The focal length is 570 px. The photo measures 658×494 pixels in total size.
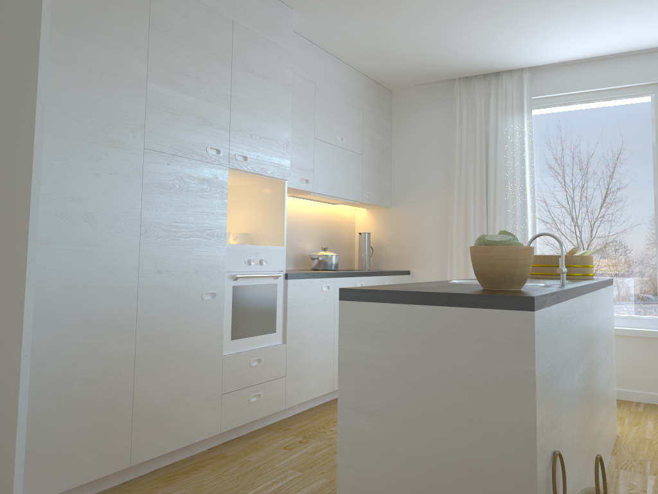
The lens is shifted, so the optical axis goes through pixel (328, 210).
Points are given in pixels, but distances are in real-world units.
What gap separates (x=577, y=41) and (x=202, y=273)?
3.26 metres

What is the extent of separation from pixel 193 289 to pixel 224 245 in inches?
13.0

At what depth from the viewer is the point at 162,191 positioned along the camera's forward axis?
109 inches

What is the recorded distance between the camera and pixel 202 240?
9.82 ft

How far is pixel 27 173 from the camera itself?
3.97ft

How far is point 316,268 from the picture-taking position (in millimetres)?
4756

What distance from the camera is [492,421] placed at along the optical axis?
5.07ft

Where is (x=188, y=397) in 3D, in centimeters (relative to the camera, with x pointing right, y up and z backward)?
(-71, -94, -288)

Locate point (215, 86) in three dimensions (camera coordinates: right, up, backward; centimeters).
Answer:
(-62, 68, -312)

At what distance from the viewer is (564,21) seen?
3.93 metres

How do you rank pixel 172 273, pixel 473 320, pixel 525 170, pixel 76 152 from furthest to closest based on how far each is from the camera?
pixel 525 170, pixel 172 273, pixel 76 152, pixel 473 320

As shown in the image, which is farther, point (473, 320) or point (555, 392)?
point (555, 392)

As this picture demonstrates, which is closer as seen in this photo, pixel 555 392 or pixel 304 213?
pixel 555 392

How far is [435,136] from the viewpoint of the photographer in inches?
210

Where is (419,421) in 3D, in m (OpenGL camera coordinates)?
(0.26, -0.61, -1.65)

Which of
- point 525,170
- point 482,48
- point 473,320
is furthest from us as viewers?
point 525,170

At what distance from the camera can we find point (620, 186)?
181 inches

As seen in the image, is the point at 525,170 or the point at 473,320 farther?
the point at 525,170

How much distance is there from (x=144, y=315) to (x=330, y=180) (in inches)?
87.1

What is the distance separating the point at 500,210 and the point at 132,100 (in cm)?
332

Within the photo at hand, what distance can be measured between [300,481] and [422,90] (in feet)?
12.6

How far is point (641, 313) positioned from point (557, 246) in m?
0.80

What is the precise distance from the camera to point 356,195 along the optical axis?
491 cm
